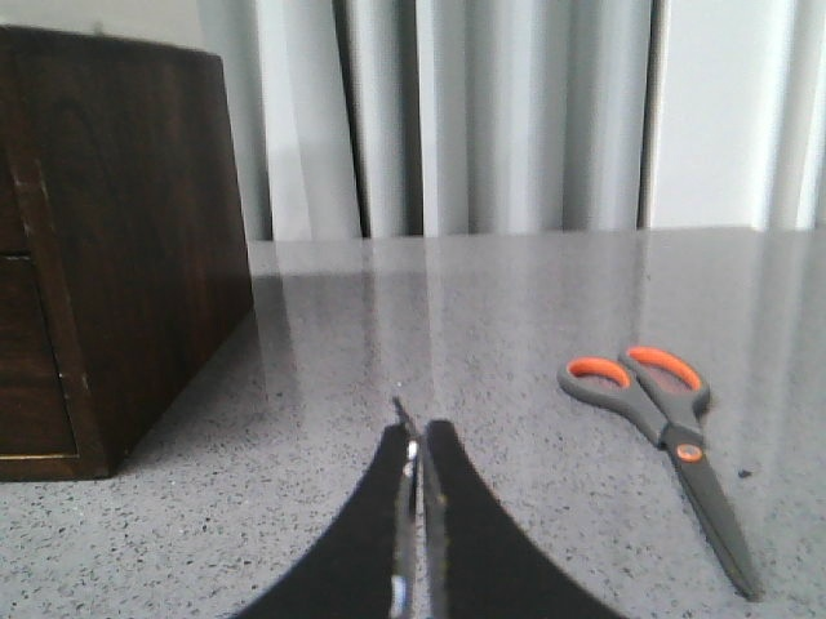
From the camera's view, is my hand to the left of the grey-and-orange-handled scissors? Yep.
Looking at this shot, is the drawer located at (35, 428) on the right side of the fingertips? Nope.
